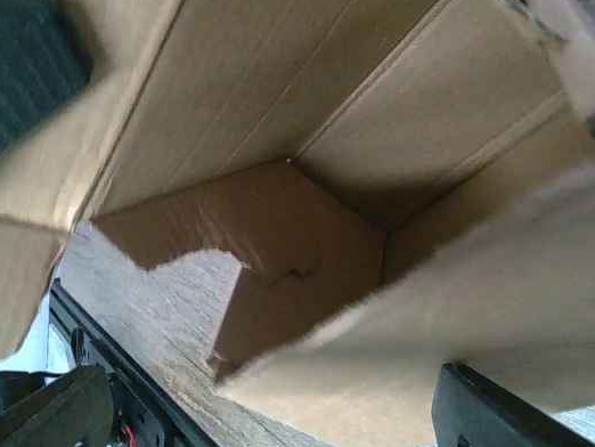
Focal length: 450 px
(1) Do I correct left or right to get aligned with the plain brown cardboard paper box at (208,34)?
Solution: left
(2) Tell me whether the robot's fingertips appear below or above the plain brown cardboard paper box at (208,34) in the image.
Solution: Below
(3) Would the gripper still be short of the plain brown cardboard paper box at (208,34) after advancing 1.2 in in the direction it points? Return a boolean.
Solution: False
